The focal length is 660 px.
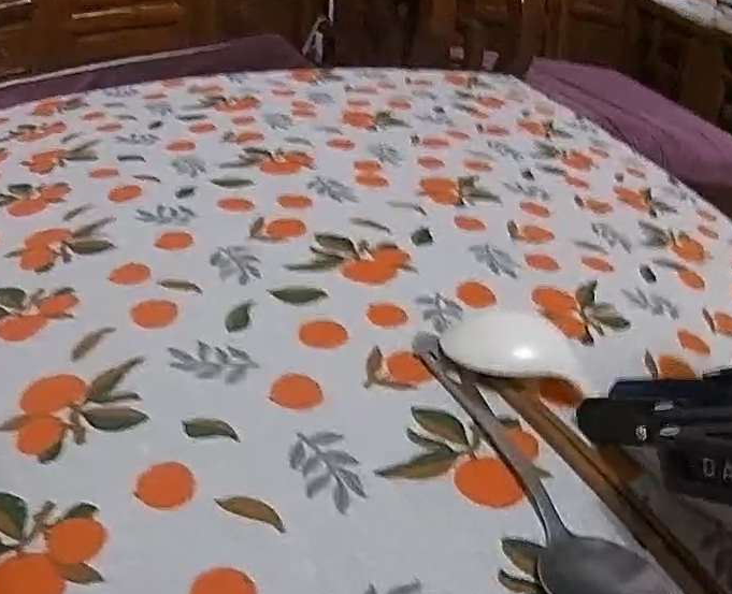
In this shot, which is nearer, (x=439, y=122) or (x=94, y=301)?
(x=94, y=301)

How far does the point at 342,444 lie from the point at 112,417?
0.09m

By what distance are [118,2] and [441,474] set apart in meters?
1.16

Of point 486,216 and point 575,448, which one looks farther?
point 486,216

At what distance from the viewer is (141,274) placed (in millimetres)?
321

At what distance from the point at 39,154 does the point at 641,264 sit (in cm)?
42.8

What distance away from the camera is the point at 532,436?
25.6 centimetres

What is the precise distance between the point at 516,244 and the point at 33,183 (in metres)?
0.32

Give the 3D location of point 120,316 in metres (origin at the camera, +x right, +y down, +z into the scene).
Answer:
(-0.111, 0.006, 0.289)

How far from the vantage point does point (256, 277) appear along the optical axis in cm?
32.7

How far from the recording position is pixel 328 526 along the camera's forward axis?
0.21 m

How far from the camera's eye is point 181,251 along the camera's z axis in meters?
0.34

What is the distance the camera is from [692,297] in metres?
0.38

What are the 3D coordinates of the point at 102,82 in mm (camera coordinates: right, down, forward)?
(-411, -376, 994)

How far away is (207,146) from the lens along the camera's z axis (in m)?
0.47

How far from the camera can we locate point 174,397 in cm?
25.0

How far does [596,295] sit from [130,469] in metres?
0.26

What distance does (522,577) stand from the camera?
7.87 inches

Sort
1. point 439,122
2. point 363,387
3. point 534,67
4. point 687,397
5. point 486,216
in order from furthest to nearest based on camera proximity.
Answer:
point 534,67, point 439,122, point 486,216, point 363,387, point 687,397

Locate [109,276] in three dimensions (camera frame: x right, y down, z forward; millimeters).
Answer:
(-128, -14, 318)

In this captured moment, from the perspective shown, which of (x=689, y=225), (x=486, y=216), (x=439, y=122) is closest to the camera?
(x=486, y=216)

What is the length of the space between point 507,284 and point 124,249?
204 mm

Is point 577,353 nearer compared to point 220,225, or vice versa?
point 577,353
